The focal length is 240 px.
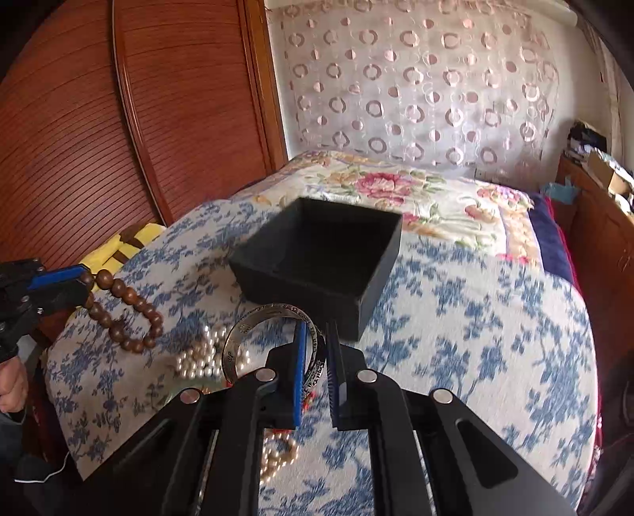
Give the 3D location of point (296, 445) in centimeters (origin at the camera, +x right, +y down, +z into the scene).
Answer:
(-1.3, 12.6, 14.0)

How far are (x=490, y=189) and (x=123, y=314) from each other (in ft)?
4.63

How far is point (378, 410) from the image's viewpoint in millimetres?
63

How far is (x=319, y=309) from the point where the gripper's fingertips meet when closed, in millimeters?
60

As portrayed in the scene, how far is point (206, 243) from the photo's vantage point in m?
0.35

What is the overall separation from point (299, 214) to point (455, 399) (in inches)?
10.38

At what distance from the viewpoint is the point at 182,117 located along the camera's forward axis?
0.76 metres

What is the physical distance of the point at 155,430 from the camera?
4.8cm

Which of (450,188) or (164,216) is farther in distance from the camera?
(450,188)

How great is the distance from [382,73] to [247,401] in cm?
210.3

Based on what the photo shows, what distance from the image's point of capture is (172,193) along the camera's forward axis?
0.84 metres

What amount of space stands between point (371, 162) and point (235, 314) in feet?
4.21

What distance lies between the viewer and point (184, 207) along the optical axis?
2.998 ft

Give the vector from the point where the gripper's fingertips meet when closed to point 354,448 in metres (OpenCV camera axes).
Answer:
(0.026, 0.089, 0.005)

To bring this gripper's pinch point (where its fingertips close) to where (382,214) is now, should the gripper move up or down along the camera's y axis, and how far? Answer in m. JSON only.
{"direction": "up", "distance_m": 0.092}

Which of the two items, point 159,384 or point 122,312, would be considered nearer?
point 159,384

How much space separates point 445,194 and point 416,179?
184 mm

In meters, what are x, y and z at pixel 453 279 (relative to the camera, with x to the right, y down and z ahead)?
(0.151, 0.012, 0.236)

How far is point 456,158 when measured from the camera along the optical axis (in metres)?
1.57

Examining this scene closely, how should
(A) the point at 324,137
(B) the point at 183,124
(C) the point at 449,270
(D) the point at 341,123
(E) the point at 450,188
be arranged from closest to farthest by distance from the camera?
1. (C) the point at 449,270
2. (B) the point at 183,124
3. (E) the point at 450,188
4. (D) the point at 341,123
5. (A) the point at 324,137

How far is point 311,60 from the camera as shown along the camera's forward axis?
59.98 inches

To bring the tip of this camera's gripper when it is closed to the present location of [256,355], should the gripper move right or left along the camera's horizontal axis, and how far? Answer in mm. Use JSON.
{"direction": "left", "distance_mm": 53}

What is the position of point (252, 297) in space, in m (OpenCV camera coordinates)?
(-0.063, 0.029, 0.238)

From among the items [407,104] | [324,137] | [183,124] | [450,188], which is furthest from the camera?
[324,137]

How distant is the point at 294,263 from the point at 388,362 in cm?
15.1

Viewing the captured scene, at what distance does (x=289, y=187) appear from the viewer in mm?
1054

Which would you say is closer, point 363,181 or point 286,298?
point 286,298
